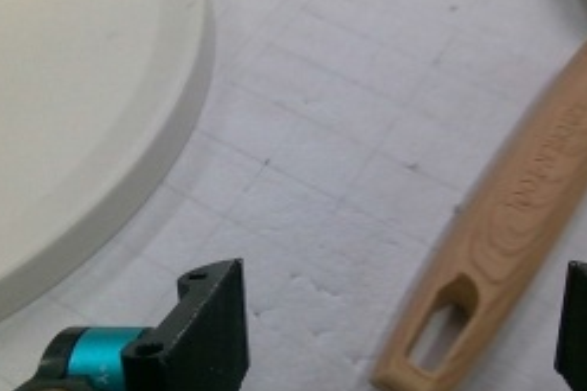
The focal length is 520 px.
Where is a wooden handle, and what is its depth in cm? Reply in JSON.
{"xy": [481, 268], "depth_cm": 11.5}
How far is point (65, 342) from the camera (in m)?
0.077
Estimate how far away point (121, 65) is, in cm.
14.2
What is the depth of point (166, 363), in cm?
6.6
